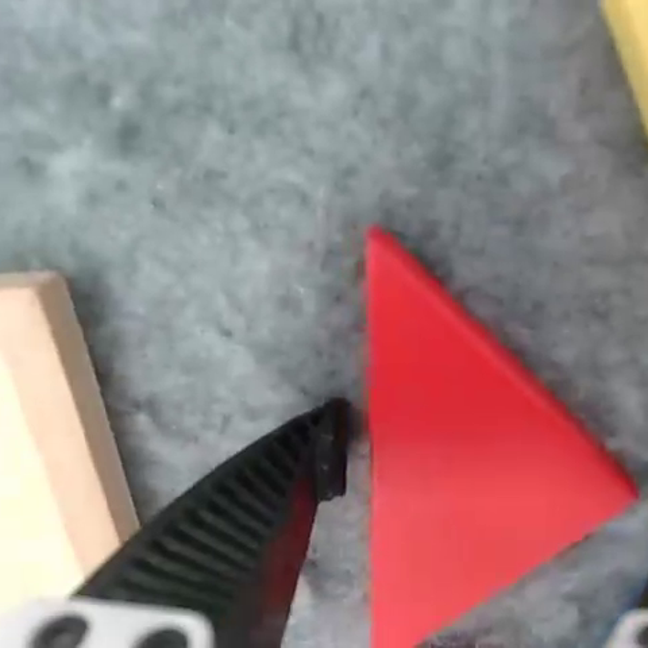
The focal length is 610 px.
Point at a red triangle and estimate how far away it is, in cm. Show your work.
Location: (490, 479)
Edge pixels: (372, 438), (588, 435)
Size in the image = sqrt((588 - 372)**2 + (438 - 435)**2) = 216 px
Physical size ~ 3.9 cm
Distance = focal length * physical size / size in the image = 610 * 3.9 / 216 = 11.0 cm
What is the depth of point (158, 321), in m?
0.109
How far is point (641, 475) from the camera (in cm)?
12.0
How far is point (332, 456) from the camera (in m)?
0.110
